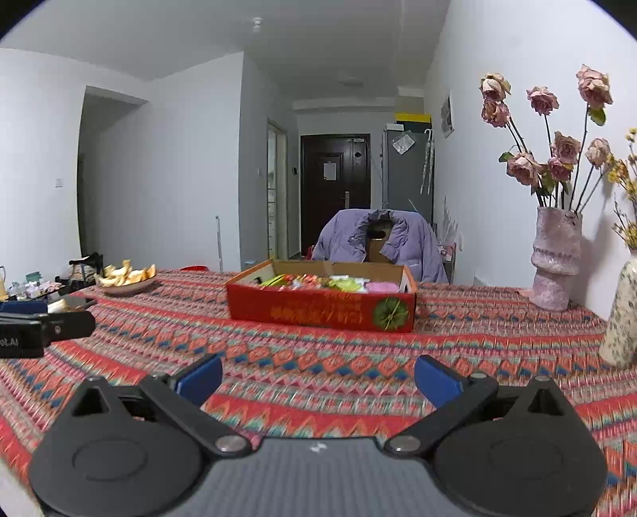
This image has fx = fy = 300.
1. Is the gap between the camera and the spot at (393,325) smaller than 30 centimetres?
no
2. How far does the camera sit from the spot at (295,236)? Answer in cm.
493.5 centimetres
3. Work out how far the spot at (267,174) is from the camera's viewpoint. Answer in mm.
3558 millimetres
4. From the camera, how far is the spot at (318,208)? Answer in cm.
489.5 centimetres
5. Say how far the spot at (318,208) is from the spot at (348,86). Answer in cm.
211.5 centimetres
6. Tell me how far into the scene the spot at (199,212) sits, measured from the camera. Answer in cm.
297.6 centimetres
